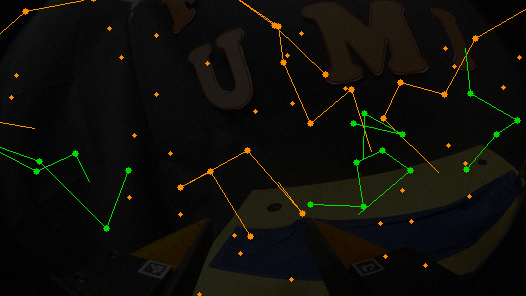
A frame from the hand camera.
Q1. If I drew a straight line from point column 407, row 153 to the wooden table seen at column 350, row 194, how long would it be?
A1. From point column 407, row 153 to the wooden table seen at column 350, row 194 it is 293 mm.

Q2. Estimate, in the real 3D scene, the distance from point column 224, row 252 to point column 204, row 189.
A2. As the crow flies, point column 224, row 252 to point column 204, row 189 is 423 mm.

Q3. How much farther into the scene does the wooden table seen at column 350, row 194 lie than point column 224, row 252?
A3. Relative to point column 224, row 252, the wooden table seen at column 350, row 194 is further back by 121 mm.

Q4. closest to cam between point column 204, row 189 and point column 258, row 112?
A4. Of point column 204, row 189 and point column 258, row 112, the shallower in depth is point column 258, row 112.

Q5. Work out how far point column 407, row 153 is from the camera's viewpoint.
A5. From where the picture was taken, point column 407, row 153 is about 538 mm away.

